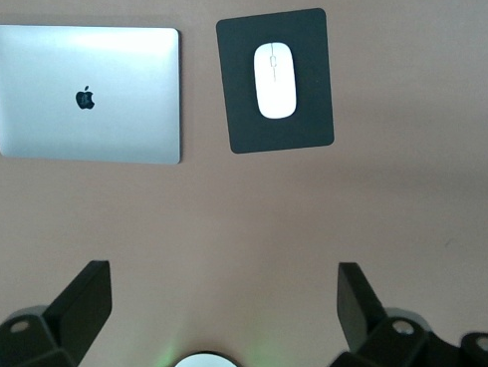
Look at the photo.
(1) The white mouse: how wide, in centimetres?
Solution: about 5.7 cm
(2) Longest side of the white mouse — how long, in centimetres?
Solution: about 11.1 cm
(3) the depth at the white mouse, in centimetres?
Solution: about 57.0 cm
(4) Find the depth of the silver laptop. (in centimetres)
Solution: about 61.0 cm
